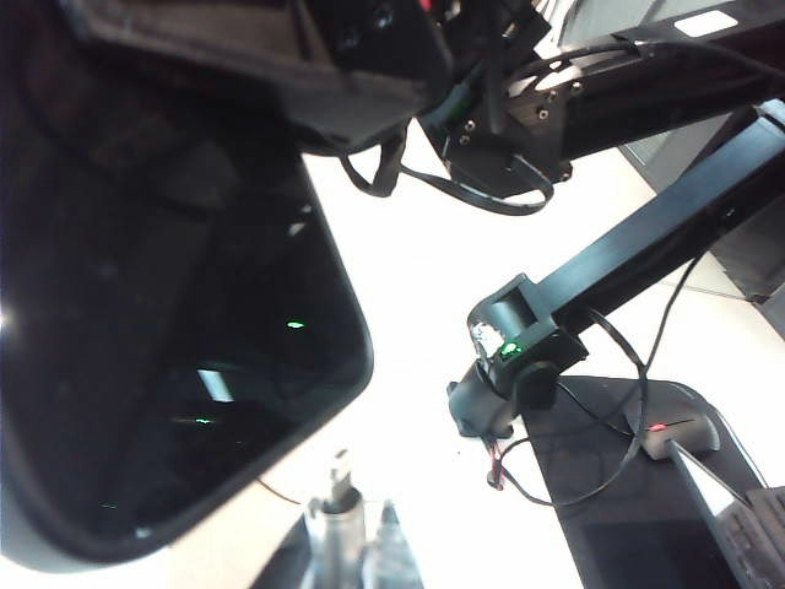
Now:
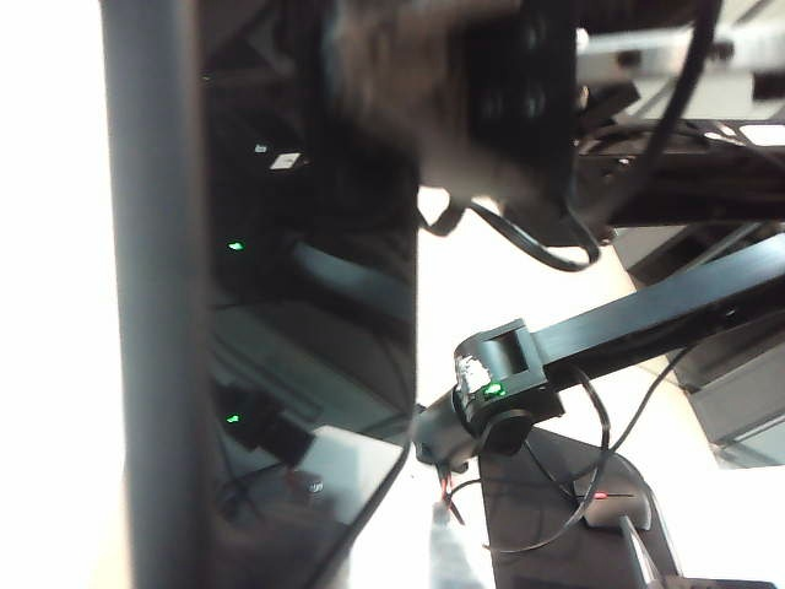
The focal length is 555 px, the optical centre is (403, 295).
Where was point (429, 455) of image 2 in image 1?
[471, 428]
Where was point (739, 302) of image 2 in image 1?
[734, 199]
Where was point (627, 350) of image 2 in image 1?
[633, 276]
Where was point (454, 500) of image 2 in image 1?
[504, 464]
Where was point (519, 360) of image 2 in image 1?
[528, 314]
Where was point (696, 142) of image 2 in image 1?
[628, 53]
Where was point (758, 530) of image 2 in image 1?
out of view
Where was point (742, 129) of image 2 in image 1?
[676, 25]
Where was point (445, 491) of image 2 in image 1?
[495, 458]
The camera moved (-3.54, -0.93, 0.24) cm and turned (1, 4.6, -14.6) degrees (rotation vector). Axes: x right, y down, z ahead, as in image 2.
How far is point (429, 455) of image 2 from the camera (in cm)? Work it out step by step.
In image 1: (471, 428)
Lens distortion: small
Without the rotation = (471, 428) rotated by (-1, -4.6, 14.6) degrees = (390, 445)
Shift in x = 390 - 429 = -39 px
Pixels from centre = 390 - 403 = -13 px
Depth = (focal length × move right - pixels from centre × move ahead) / shift = (555 × (-3.54) - (-13) × 0.24) / (-39) = (-1964.7 - (-3.12)) / (-39) = -1961.58 / (-39) = 50.3 cm
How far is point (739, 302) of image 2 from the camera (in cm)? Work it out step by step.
In image 1: (734, 199)
Lens distortion: small
Without the rotation = (734, 199) rotated by (-1, -4.6, 14.6) degrees = (688, 290)
Shift in x = 688 - 739 = -51 px
Pixels from centre = 688 - 403 = 285 px
Depth = (focal length × move right - pixels from centre × move ahead) / shift = (555 × (-3.54) - 285 × 0.24) / (-51) = (-1964.7 - 68.4) / (-51) = -2033.1 / (-51) = 39.9 cm
